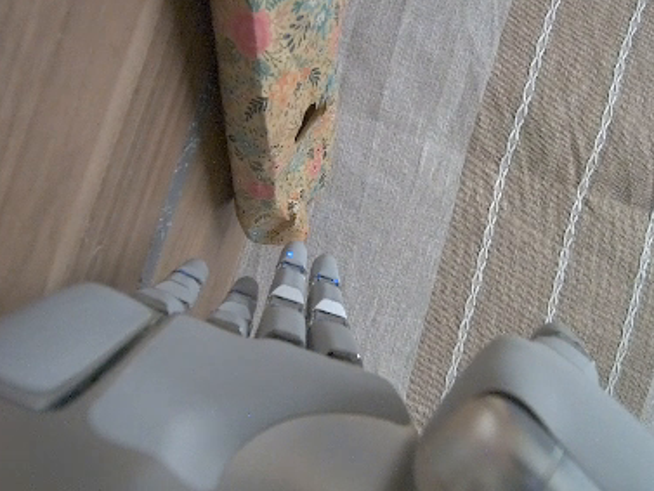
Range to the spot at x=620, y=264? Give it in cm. Looks like 51cm.
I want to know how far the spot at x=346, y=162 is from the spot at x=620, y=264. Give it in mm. Around 396mm, point to point.
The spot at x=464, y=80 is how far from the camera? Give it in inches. It's roughly 20in from the lens.
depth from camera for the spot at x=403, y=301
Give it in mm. The spot at x=403, y=301 sits about 516mm away.
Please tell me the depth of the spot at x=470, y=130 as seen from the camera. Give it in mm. Around 511mm.
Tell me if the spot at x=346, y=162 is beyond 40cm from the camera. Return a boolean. True
